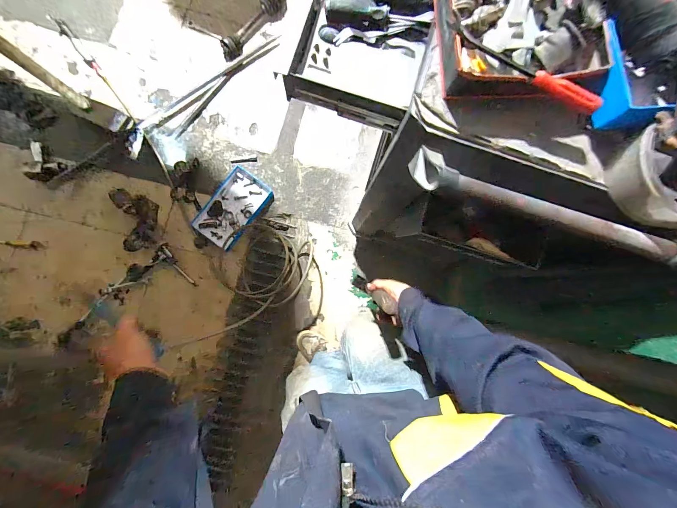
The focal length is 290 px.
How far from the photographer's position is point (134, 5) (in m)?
1.55

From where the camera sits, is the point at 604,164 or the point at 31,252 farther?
the point at 31,252

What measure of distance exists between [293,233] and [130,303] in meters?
0.87

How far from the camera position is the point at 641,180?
37.9 centimetres

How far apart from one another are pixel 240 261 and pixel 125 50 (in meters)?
1.27

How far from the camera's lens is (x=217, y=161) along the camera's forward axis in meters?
1.48

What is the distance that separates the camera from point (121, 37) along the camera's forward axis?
1.54 meters

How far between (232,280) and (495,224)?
1.19 m

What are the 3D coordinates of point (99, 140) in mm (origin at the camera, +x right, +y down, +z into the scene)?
(-1183, -563, 1455)

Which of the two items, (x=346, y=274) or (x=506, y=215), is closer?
(x=506, y=215)

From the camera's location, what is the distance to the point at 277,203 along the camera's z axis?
1.49m

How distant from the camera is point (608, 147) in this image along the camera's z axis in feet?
1.39

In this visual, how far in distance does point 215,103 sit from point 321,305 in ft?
3.82

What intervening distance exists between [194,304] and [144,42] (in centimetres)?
138.9

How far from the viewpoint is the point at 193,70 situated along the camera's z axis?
1539 mm

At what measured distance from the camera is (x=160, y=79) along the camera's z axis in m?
1.51

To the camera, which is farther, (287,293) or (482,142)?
(287,293)

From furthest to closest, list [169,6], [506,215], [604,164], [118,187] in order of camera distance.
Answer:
[169,6], [118,187], [506,215], [604,164]

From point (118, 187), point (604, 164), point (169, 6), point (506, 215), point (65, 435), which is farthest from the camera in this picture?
point (169, 6)

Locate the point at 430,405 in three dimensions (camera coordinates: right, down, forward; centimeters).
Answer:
(12.2, 20.1, 39.0)

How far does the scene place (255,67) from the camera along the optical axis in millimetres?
1537

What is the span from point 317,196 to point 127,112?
1029mm

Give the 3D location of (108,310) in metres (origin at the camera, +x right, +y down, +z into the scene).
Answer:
(-1.127, 0.278, 1.437)
